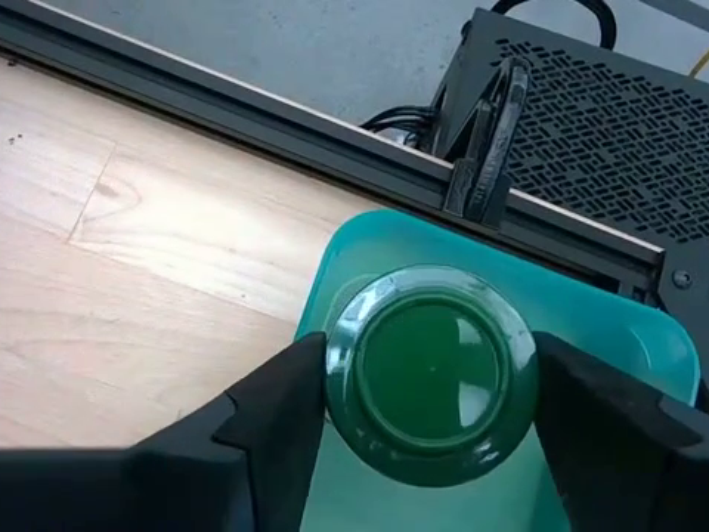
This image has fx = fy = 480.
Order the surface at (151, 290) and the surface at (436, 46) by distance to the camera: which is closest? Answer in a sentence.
Of the surface at (151, 290) and the surface at (436, 46), nearest the camera position is the surface at (151, 290).

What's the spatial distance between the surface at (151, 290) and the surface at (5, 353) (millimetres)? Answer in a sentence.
From the surface at (151, 290) to the surface at (5, 353) it is 58 mm.

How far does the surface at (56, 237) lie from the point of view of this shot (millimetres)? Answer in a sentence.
From where the picture was taken, the surface at (56, 237) is about 200 mm away.

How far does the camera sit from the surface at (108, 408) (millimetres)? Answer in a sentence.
From where the picture was taken, the surface at (108, 408) is about 191 mm away.

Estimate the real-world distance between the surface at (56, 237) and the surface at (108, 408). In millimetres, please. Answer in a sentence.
As the crow flies, the surface at (56, 237) to the surface at (108, 408) is 73 mm.

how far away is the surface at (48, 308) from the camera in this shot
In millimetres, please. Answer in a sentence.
The estimated depth of the surface at (48, 308) from the camera is 195 mm.

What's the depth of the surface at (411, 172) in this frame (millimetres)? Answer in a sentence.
The distance between the lens and the surface at (411, 172) is 203 mm.

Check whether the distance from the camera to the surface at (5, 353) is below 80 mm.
No.

